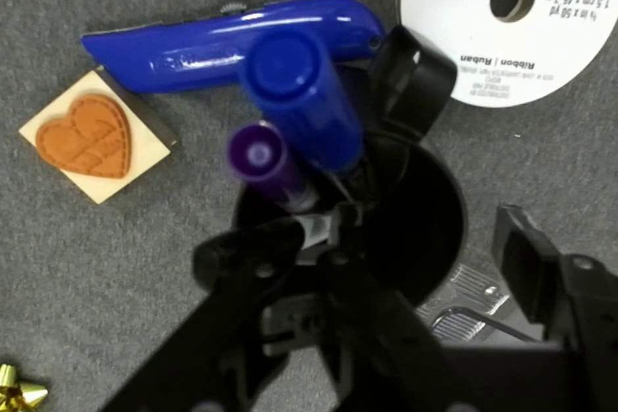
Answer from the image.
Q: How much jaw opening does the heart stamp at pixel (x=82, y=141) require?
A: Close to 1.7 inches.
